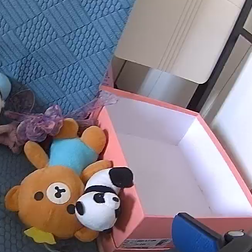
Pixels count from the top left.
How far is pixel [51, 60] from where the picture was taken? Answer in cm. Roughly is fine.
Maybe 53 centimetres.
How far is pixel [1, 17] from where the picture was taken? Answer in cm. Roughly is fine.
Maybe 46 centimetres.
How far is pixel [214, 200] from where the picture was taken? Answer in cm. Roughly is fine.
Maybe 65 centimetres.
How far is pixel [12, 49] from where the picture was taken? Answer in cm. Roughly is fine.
Maybe 50 centimetres.
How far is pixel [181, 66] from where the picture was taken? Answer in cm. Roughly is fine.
Maybe 72 centimetres.
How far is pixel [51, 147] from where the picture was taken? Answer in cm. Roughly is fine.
Maybe 49 centimetres.
